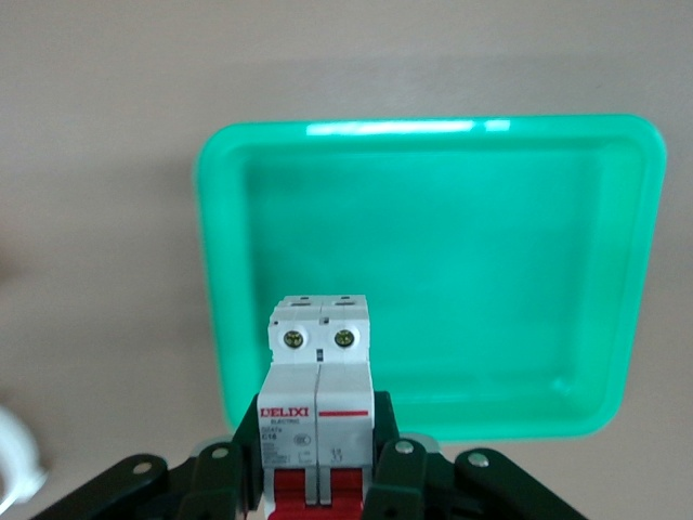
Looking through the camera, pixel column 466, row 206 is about 32.6 centimetres away.
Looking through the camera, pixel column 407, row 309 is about 34.9 centimetres away.
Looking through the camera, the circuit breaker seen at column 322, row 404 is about 12.9 centimetres away.
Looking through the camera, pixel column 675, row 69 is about 30.0 centimetres away.
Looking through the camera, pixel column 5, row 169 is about 31.3 centimetres away.
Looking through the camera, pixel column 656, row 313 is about 35.4 centimetres away.
